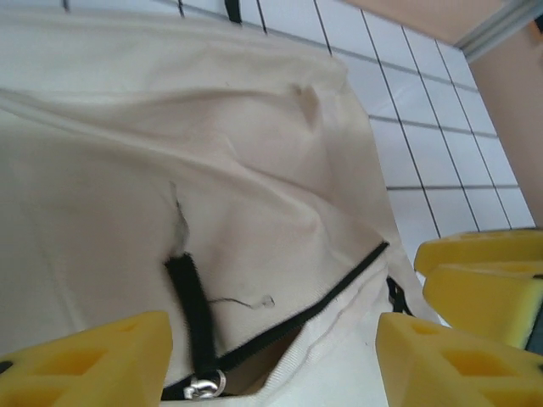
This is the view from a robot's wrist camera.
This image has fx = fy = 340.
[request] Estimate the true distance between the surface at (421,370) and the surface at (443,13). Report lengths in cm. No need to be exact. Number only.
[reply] 73
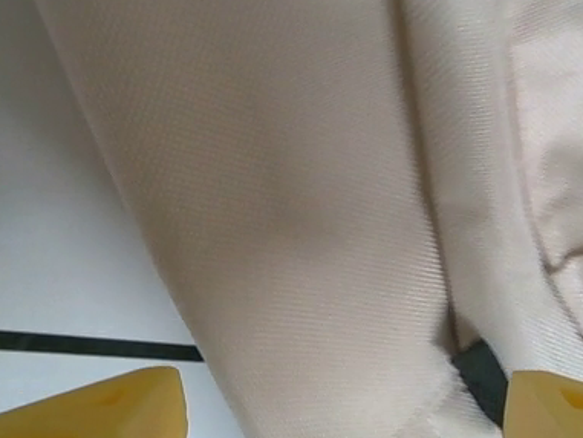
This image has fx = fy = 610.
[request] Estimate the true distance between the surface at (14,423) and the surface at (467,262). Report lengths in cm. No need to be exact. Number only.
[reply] 9
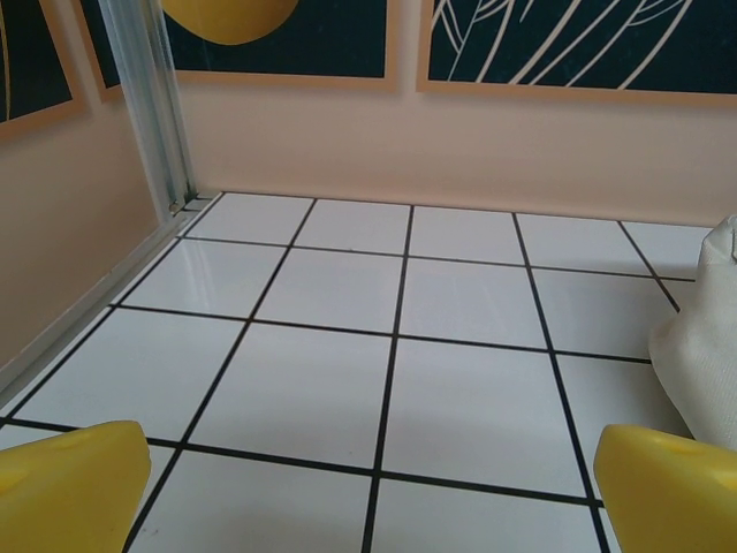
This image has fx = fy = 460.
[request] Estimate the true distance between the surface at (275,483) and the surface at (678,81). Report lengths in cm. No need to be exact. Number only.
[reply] 46
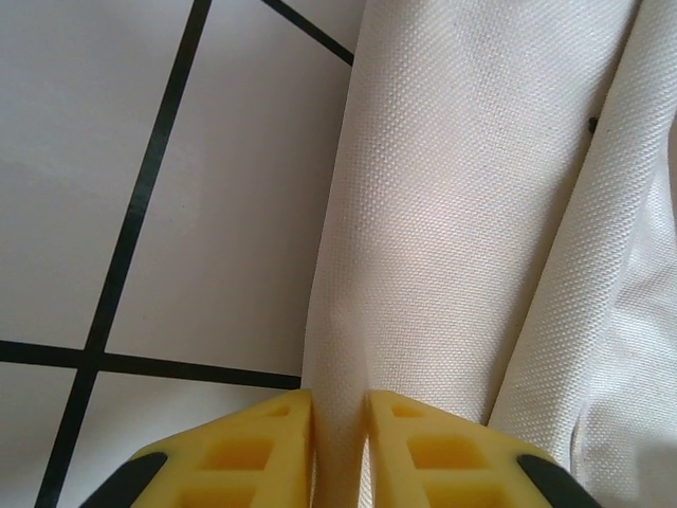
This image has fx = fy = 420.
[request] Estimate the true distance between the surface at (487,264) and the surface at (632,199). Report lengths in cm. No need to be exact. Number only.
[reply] 4
